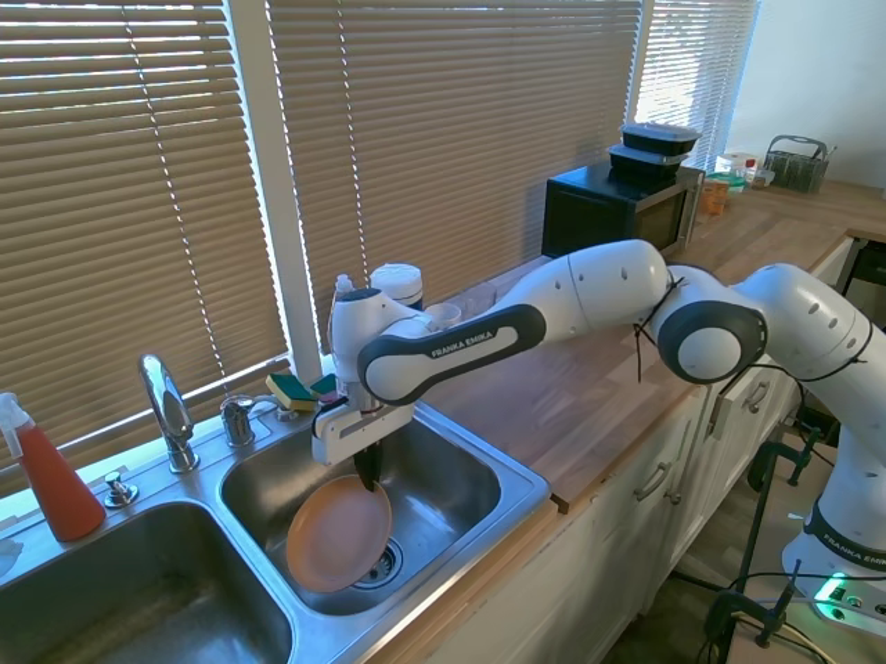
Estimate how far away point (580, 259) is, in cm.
72.1
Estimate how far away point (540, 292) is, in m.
0.714
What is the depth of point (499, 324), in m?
0.700
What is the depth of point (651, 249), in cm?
70.2
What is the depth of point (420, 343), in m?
0.721
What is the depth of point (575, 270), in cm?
71.4
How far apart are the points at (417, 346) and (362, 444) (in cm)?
25.4
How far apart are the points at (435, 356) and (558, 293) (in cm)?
17.7
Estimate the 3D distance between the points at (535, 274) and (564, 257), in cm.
4.4
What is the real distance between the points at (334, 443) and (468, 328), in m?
0.295
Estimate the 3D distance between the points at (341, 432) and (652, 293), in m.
0.491
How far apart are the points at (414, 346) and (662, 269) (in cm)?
32.8
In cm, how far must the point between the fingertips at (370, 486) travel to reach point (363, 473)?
3.7
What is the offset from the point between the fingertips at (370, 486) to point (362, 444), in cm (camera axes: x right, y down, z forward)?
-0.5, -8.5, -6.6
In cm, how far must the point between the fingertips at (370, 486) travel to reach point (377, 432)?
11.1
